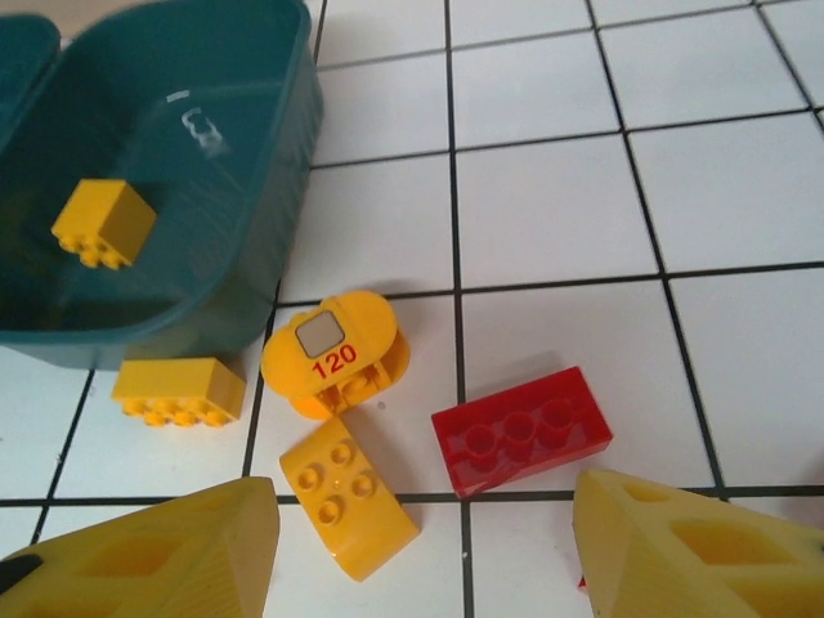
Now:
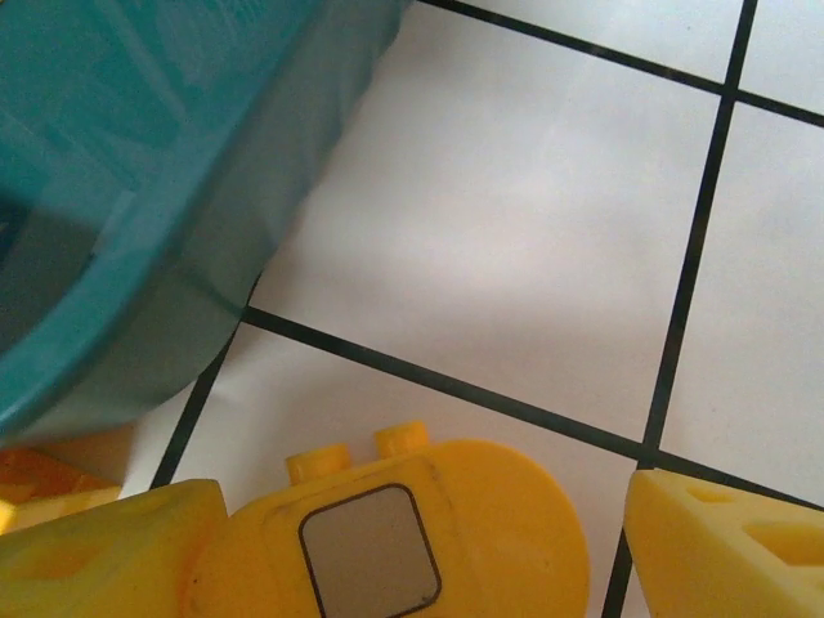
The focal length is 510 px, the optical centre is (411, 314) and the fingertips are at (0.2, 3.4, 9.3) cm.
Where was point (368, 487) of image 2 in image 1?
[316, 314]
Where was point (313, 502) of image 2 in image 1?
[298, 323]
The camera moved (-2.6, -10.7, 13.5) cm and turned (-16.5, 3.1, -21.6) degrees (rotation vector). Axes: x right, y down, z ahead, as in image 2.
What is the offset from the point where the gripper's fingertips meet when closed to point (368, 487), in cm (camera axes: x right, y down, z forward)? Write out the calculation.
Match in image 1: (316, 314)
Lens distortion: small
Corrected for the turn = (316, 314) rotated by (16.5, -3.1, 21.6) degrees = (318, 122)
Shift in y = 122 - 487 = -365 px
Pixels from centre = 122 - 314 = -192 px
Depth = (focal length * move down - pixels from centre * move ahead) / shift = (510 * (-10.7) - (-192) * 13.5) / (-365) = (-5457 - (-2592)) / (-365) = -2865 / (-365) = 7.8 cm
Right of the camera = (x - centre x) * depth / focal length = (368 - 411) * 7.8 / 510 = -0.7 cm
Down from the camera = (y - centre y) * depth / focal length = (487 - 314) * 7.8 / 510 = 2.6 cm
From the fingertips = (right, down, depth) - fingertips = (-0.7, 2.6, 7.8) - (0.2, 3.4, 9.3) = (-0.9, -0.8, -1.5) cm
Between the fingers? maybe
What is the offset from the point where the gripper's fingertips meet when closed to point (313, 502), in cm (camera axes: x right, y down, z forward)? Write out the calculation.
Match in image 1: (298, 323)
Lens distortion: small
Corrected for the turn = (298, 323) rotated by (16.5, -3.1, 21.6) degrees = (296, 124)
Shift in y = 124 - 502 = -378 px
Pixels from centre = 124 - 314 = -190 px
Depth = (focal length * move down - pixels from centre * move ahead) / shift = (510 * (-10.7) - (-190) * 13.5) / (-378) = (-5457 - (-2565)) / (-378) = -2892 / (-378) = 7.7 cm
Right of the camera = (x - centre x) * depth / focal length = (313 - 411) * 7.7 / 510 = -1.5 cm
Down from the camera = (y - centre y) * depth / focal length = (502 - 314) * 7.7 / 510 = 2.8 cm
From the fingertips = (right, down, depth) - fingertips = (-1.5, 2.8, 7.7) - (0.2, 3.4, 9.3) = (-1.7, -0.6, -1.6) cm
Between the fingers? maybe
